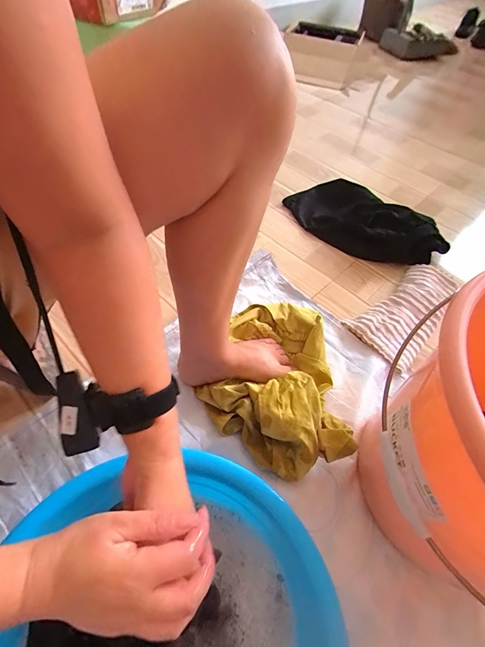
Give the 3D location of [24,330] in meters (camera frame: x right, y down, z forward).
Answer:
(-0.221, 0.007, 0.319)

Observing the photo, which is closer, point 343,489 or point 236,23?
point 236,23

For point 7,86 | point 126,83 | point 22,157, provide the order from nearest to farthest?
1. point 7,86
2. point 22,157
3. point 126,83

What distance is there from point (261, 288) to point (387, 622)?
0.520m

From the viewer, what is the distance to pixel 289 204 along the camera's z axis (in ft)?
2.816

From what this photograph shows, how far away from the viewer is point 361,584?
1.295ft

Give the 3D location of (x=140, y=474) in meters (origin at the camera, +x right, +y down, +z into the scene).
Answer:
(-0.085, 0.126, 0.262)

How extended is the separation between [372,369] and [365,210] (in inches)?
16.49

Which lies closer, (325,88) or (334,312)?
(334,312)

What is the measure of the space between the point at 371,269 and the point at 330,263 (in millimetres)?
93

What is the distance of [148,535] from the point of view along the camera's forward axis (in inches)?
9.19

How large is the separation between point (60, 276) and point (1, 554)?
19.7cm

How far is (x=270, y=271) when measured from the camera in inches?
25.30

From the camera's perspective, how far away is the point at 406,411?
33.3 cm

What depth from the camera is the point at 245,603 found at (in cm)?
35.5

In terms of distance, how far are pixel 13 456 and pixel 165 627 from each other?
352 millimetres

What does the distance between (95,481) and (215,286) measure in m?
0.256

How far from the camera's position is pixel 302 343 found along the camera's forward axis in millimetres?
571

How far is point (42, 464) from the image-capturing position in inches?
17.55

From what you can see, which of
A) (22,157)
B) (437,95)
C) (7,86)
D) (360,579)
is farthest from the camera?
(437,95)

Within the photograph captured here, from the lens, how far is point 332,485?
17.89 inches

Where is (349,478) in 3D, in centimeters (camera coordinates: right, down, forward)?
(15.8, 22.8, 46.3)

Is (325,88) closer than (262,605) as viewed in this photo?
No
